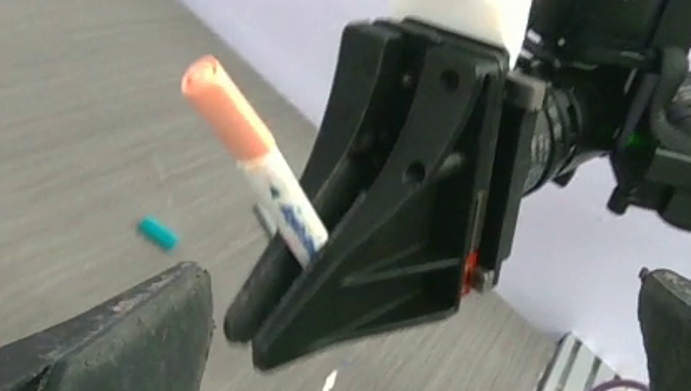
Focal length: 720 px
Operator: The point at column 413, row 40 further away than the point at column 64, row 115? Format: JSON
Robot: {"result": false}
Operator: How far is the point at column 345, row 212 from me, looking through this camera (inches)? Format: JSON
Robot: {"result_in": 10.2}
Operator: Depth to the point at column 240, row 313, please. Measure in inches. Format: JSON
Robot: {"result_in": 9.7}
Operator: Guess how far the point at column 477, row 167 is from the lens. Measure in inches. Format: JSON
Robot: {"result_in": 9.7}
